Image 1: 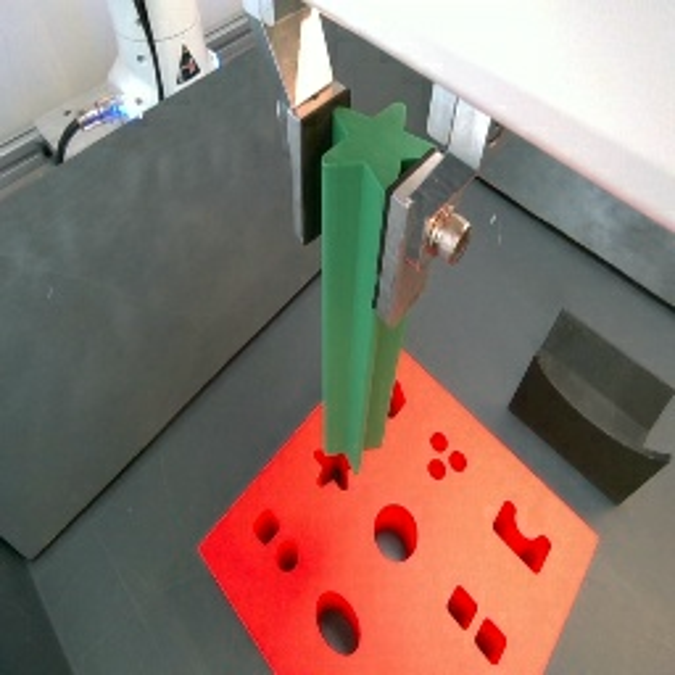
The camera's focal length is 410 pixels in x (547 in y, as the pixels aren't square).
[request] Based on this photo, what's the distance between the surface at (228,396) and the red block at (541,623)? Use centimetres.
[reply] 32.0
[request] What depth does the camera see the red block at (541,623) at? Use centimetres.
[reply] 29.9
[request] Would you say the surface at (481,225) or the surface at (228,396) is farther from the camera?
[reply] surface at (481,225)
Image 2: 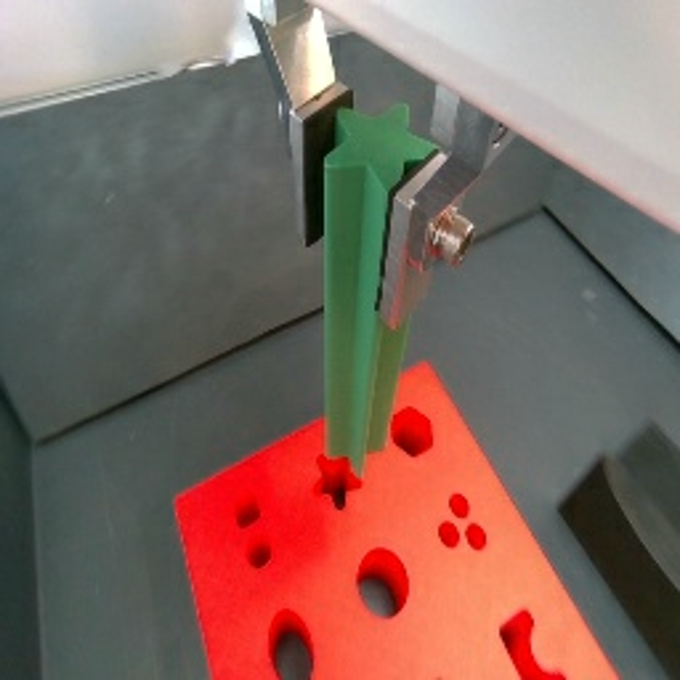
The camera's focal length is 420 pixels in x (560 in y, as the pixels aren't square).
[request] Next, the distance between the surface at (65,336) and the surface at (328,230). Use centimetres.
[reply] 33.8
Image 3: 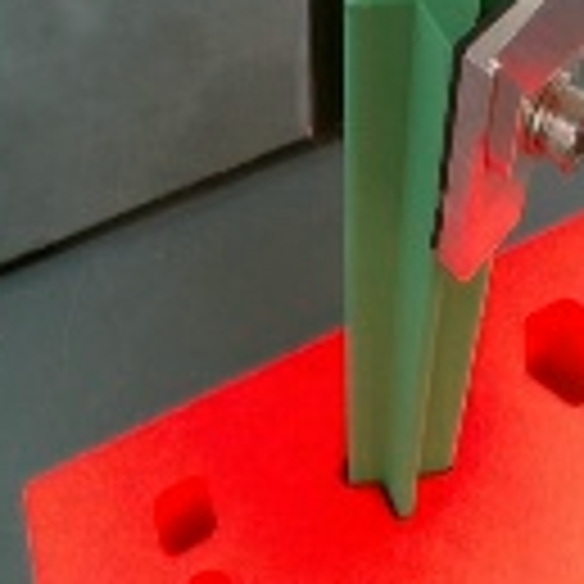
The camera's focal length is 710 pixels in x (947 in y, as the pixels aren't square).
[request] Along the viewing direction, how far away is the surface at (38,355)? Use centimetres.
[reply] 32.8
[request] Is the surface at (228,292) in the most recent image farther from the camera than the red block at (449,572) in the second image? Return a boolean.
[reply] true
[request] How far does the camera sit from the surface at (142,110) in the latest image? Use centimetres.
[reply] 35.2
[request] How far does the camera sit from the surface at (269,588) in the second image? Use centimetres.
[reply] 27.9
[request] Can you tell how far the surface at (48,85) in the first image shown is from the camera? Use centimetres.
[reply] 71.5
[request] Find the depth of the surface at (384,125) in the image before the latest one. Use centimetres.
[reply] 13.3
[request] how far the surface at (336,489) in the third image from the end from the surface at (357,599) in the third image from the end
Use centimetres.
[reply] 6.7
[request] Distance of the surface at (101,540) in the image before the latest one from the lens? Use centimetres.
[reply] 33.8
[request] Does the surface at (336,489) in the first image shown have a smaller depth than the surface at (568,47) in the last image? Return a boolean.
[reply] false
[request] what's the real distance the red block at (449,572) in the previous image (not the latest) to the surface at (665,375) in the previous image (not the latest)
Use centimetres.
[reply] 33.1
